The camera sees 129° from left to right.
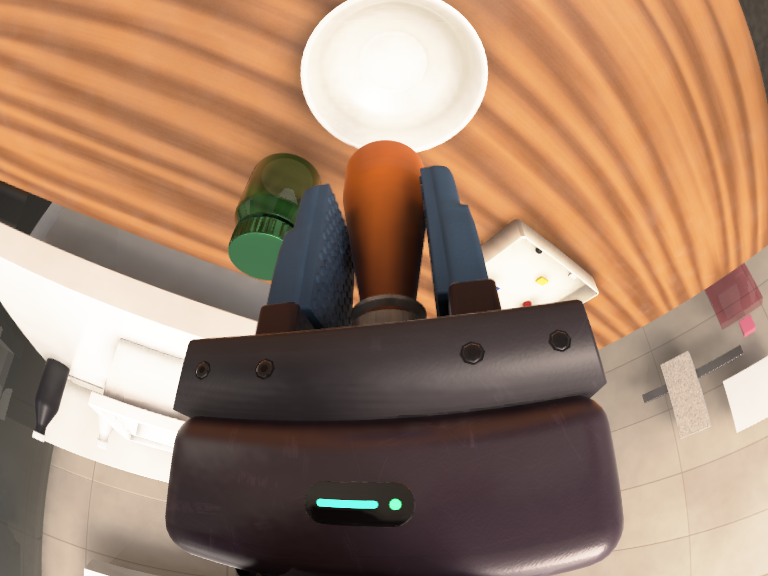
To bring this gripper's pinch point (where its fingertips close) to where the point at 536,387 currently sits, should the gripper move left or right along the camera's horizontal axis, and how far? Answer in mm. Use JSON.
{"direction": "right", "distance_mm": 28}

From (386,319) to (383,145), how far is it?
7.9cm

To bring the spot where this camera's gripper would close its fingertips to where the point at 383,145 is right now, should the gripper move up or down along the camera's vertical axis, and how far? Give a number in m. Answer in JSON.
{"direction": "up", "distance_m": 0.031}

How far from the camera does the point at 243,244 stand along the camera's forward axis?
0.747 feet

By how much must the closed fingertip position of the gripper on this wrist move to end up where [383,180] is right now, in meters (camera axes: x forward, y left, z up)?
(-0.007, 0.000, 0.011)

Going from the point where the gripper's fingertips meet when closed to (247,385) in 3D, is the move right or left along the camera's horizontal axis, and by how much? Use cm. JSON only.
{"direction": "left", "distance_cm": 2.9}

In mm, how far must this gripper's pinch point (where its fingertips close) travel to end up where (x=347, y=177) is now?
24

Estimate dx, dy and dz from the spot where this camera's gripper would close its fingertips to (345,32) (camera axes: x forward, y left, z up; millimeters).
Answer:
(50, 25, 138)

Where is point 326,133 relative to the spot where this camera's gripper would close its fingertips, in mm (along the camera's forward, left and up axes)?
(131, 47, 99)

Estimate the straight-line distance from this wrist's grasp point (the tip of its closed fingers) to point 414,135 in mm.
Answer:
130

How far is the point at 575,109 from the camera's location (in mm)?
229

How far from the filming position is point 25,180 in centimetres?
24.3

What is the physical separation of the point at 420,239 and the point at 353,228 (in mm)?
24

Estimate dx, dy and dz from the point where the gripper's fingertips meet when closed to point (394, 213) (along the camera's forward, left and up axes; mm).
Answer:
(-14, -4, -3)

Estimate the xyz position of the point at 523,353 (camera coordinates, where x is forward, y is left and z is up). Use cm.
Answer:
(6.0, -2.6, -1.2)

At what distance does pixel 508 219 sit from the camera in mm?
339

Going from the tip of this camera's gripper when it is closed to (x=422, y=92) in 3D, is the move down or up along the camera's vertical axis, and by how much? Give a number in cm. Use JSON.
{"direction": "up", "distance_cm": 11.4}

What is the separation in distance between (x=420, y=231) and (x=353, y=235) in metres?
0.024

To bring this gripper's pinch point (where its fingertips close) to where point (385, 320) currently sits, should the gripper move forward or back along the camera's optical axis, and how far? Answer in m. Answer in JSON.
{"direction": "back", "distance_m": 0.035}

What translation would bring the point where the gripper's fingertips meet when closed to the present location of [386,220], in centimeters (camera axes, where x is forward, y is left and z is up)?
(-1.5, -0.1, -0.6)
